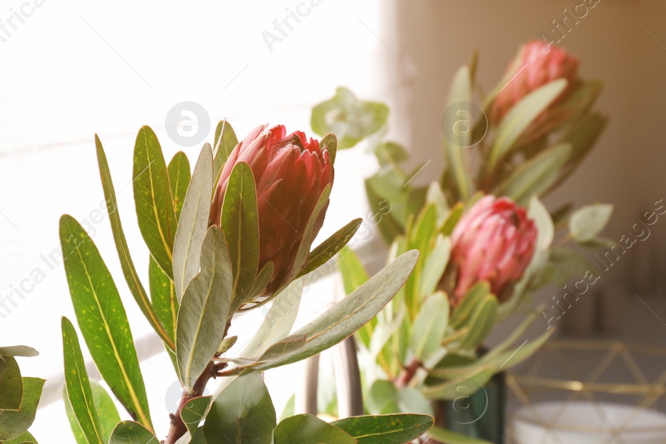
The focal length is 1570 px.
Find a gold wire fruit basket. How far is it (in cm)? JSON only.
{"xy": [611, 413], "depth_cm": 204.0}
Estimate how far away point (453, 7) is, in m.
2.117
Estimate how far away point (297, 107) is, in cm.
165.6
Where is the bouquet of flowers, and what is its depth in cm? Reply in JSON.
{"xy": [188, 311], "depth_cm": 99.7}
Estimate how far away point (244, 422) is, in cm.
102.2
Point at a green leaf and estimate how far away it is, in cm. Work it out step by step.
Pixel: (103, 319)
Edges: (66, 215), (150, 429)
Size in the image = sqrt((150 - 66)**2 + (429 - 215)**2) = 230 px
Physical size ~ 15.9 cm
Distance = focal length * physical size / size in the image = 1570 * 15.9 / 230 = 108.5 cm
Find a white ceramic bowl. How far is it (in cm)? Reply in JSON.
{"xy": [595, 442], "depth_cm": 187.9}
